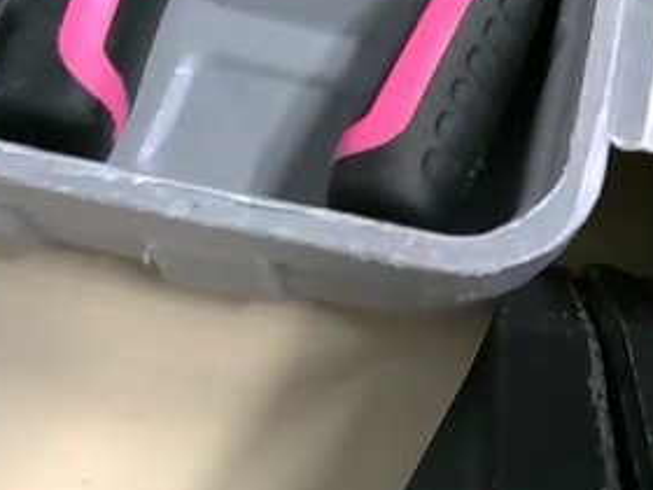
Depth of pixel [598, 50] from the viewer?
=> 3 inches
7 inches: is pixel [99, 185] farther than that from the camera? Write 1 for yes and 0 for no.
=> 0
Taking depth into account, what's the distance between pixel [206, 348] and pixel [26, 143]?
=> 1 inch
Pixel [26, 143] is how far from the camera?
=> 4 inches
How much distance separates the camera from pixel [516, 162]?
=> 4 inches
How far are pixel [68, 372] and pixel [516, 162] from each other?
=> 2 inches
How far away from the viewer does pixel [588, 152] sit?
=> 3 inches
